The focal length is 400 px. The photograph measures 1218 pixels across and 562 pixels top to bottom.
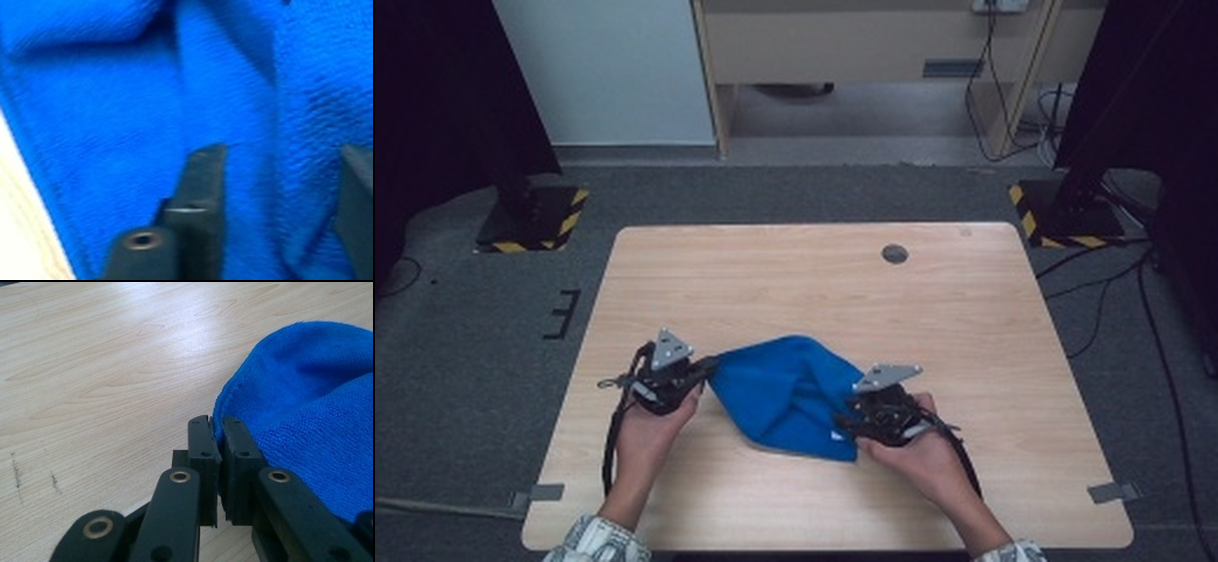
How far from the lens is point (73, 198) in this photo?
0.438 ft

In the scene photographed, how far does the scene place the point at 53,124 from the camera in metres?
0.160

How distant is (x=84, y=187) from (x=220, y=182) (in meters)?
0.066

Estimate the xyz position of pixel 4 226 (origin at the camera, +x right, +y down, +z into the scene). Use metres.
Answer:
(-0.063, 0.031, 0.150)

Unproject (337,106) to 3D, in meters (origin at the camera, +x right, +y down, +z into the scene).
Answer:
(0.038, -0.009, 0.096)

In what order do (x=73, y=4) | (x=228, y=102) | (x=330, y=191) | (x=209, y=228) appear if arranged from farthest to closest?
(x=73, y=4), (x=228, y=102), (x=330, y=191), (x=209, y=228)

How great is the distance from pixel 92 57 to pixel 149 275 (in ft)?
0.418

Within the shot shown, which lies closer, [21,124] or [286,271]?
[286,271]

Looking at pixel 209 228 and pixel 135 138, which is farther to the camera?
pixel 135 138

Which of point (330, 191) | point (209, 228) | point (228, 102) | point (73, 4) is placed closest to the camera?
point (209, 228)

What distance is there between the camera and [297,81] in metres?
0.104

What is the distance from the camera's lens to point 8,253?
14.5cm

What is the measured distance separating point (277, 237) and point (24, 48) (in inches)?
5.06

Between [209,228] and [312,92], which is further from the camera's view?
[312,92]

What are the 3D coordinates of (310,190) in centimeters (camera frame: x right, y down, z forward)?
(3.1, 1.3, 9.6)

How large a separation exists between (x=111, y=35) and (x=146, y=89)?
27mm

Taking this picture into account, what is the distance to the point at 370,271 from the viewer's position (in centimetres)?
7.2

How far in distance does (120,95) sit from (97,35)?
0.087 ft

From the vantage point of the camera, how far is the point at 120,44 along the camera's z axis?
170mm

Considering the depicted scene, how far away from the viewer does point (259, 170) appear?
116mm

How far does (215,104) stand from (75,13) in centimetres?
6.9

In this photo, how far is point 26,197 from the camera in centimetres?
15.3

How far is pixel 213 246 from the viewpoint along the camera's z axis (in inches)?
2.87
